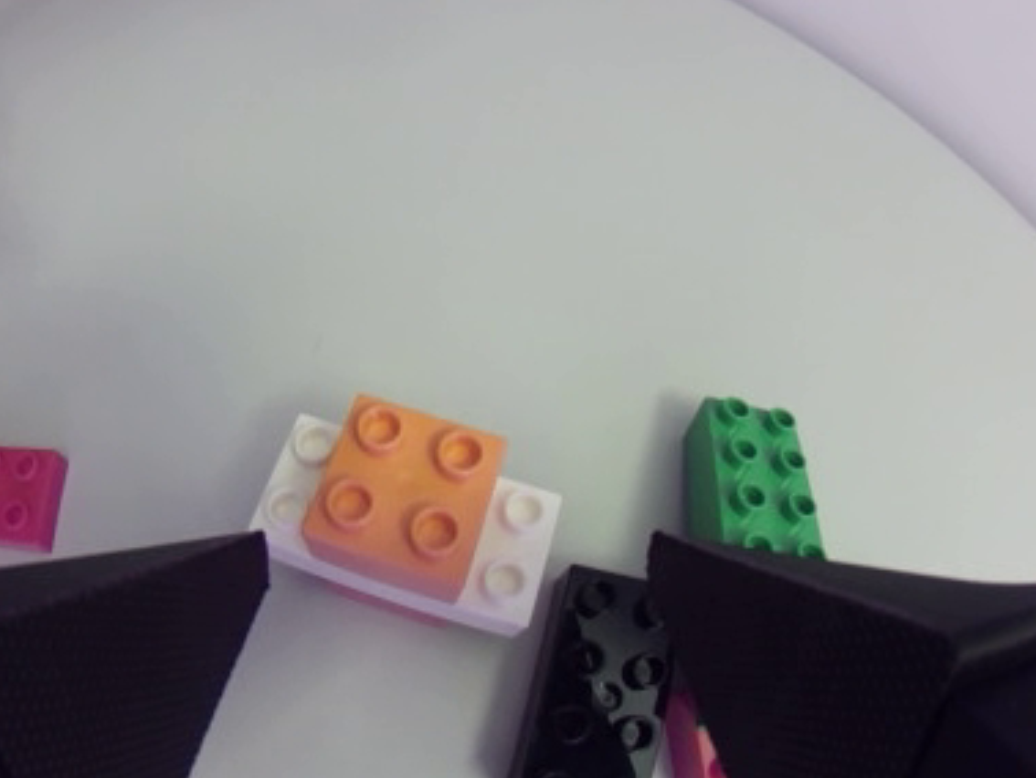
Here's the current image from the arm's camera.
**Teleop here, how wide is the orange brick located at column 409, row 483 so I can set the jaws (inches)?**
I'd put it at 1.2 in.

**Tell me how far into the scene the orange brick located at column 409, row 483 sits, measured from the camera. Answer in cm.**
Somewhere near 11.5 cm.

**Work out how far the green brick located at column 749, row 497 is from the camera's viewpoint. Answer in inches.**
5.9 in from the camera.

